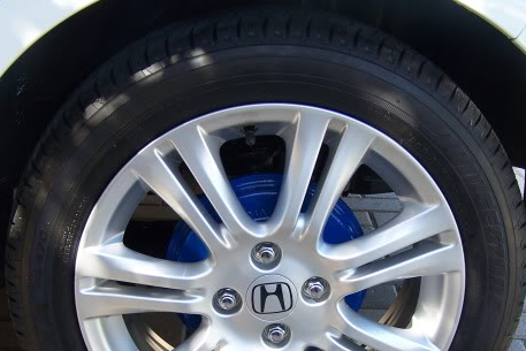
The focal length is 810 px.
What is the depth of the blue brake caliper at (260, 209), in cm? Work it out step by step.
Opposite edges: (171, 234), (363, 234)
Real size: about 22.9 cm
Size in the image = 363 - 171 = 192 px
Distance = focal length * real size / size in the image = 810 * 22.9 / 192 = 96.6 cm
